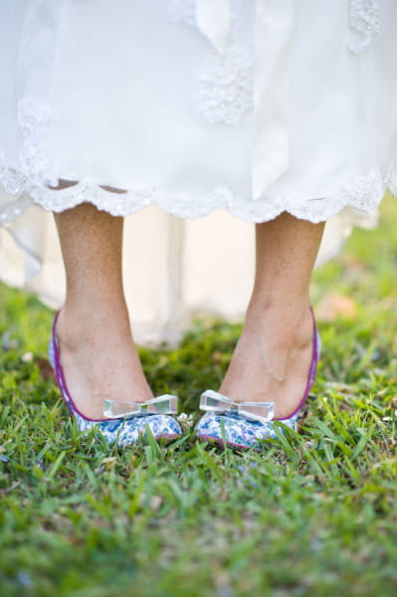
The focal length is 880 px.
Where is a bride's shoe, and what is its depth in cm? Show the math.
Location: (249, 413)
Opposite edges: (202, 439), (315, 372)
Apparent span = √((315 − 202)² + (439 − 372)²) = 131 px
Physical span ≈ 13.8 cm
Depth = focal length × physical span / apparent span = 880 × 13.8 / 131 = 92.7 cm
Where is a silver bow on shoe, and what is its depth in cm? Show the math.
Location: (141, 407)
Opposite edges: (103, 410), (177, 404)
Apparent span = √((177 − 103)² + (410 − 404)²) = 74 px
Physical span ≈ 7.9 cm
Depth = focal length × physical span / apparent span = 880 × 7.9 / 74 = 93.9 cm
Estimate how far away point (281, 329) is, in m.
0.958
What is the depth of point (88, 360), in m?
0.956
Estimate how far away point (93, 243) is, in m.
0.923
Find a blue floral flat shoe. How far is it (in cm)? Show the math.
Location: (120, 413)
Opposite edges: (50, 361), (173, 439)
Apparent span = √((173 − 50)² + (439 − 361)²) = 146 px
Physical span ≈ 15.4 cm
Depth = focal length × physical span / apparent span = 880 × 15.4 / 146 = 92.8 cm
